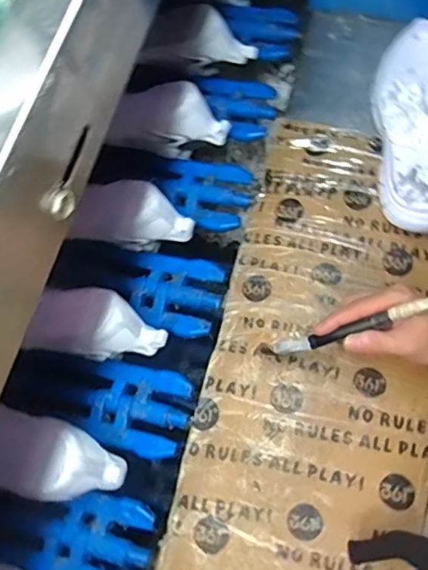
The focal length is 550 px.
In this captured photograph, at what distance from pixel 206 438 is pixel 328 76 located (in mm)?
500

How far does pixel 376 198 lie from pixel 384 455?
0.291 m

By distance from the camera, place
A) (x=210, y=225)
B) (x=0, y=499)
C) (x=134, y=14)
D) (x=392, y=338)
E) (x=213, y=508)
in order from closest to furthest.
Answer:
(x=134, y=14) → (x=392, y=338) → (x=213, y=508) → (x=0, y=499) → (x=210, y=225)

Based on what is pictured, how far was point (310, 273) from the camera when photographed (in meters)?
0.625

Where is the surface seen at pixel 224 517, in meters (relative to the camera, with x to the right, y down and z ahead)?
(0.012, 0.230, 0.559)

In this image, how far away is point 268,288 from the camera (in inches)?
24.94

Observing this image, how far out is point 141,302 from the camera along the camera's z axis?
0.697 meters

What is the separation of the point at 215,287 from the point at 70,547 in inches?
12.76

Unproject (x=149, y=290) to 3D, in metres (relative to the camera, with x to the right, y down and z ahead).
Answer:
(-0.080, 0.006, 0.700)

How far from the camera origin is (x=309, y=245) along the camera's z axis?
25.11 inches

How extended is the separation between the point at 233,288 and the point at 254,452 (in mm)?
182

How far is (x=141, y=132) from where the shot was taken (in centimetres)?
69.2

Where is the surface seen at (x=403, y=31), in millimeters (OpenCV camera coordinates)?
(256, -343, 705)

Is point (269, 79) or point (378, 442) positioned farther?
point (269, 79)

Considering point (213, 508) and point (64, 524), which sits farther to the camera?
point (64, 524)

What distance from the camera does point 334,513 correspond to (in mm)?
545

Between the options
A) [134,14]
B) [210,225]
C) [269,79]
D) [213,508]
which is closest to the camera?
[134,14]

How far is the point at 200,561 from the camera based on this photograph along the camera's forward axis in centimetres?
55.0

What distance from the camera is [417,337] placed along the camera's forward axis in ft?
1.673

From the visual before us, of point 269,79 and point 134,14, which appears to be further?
point 269,79

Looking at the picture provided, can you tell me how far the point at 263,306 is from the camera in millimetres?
626

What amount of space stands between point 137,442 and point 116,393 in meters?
0.062

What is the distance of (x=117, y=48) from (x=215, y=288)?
14.88 inches
